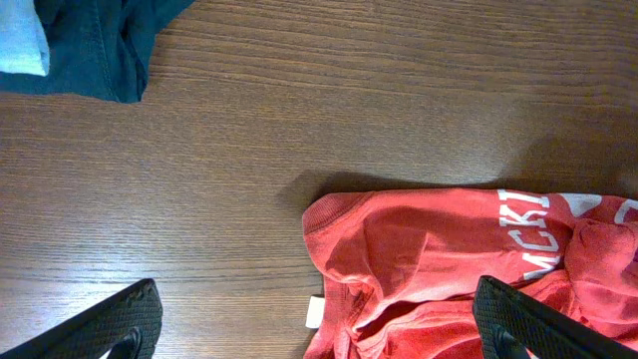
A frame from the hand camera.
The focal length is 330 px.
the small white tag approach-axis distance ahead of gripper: 0.139 metres
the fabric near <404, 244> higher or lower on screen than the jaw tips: higher
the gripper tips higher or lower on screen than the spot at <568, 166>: lower
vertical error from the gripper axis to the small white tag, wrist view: down 0.151 metres
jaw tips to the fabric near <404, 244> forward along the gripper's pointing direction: 0.125 metres
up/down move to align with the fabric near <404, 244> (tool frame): down 0.077 metres
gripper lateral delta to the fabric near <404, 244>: right 0.063 metres
